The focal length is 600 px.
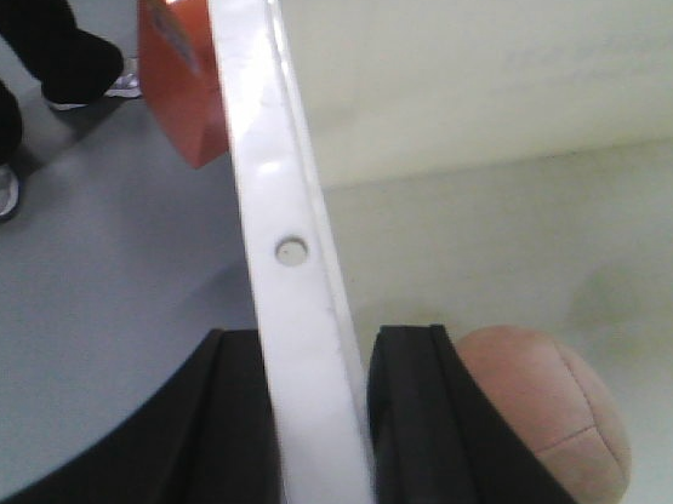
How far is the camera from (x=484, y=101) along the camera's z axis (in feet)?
1.013

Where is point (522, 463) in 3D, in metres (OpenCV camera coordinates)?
(0.023, 0.027, 0.078)

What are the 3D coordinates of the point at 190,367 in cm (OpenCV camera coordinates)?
(-2.3, 1.8, 9.6)

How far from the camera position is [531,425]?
0.863ft

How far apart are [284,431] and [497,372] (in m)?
0.199

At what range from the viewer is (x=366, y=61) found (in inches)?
10.30

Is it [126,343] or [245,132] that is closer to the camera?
[245,132]

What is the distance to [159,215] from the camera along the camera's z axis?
50.60 inches

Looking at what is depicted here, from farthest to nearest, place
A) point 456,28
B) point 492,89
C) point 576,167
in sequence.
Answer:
point 576,167 → point 492,89 → point 456,28

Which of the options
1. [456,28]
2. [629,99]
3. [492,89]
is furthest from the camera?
[629,99]

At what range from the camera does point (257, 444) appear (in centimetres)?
8.4

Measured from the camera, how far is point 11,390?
3.699 feet

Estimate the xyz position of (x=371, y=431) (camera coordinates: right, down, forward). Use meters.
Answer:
(0.006, 0.029, 0.100)

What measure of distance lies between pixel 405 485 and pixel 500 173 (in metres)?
0.337

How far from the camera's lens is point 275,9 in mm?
143

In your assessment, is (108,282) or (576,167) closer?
(576,167)

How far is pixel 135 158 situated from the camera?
134.4 cm

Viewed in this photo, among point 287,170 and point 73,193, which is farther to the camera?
point 73,193

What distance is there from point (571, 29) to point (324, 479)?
24.1 cm

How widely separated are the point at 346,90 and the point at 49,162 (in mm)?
1220

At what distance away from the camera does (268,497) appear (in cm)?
7.8

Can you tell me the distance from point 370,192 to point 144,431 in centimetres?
30.3

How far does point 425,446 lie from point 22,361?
1238 millimetres
